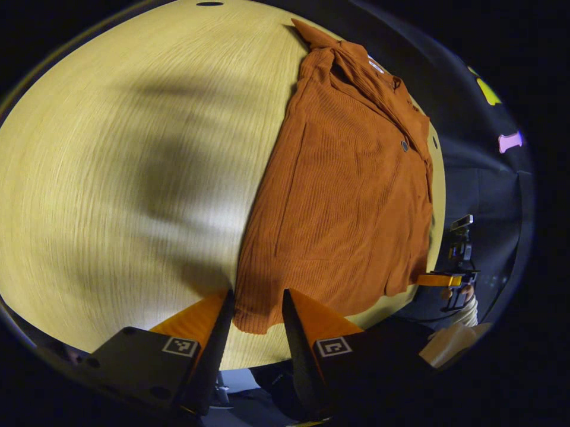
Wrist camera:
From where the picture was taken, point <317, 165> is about 16.6 centimetres away.
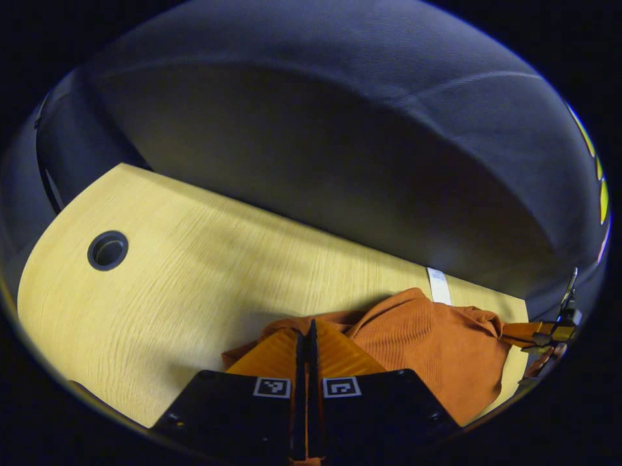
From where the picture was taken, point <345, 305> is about 18.1 centimetres away.
